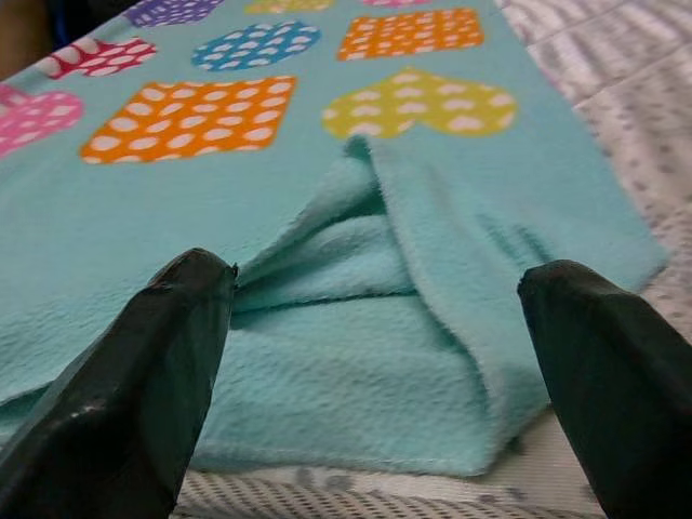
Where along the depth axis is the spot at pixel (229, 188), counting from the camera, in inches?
9.6in
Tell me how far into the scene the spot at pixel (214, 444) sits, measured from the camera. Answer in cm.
12.8cm
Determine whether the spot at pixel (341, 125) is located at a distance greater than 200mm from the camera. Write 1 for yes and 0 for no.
1
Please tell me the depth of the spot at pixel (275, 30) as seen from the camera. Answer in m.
0.478m
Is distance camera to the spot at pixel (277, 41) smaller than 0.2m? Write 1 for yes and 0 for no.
0
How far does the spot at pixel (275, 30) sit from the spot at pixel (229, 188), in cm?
31.3cm
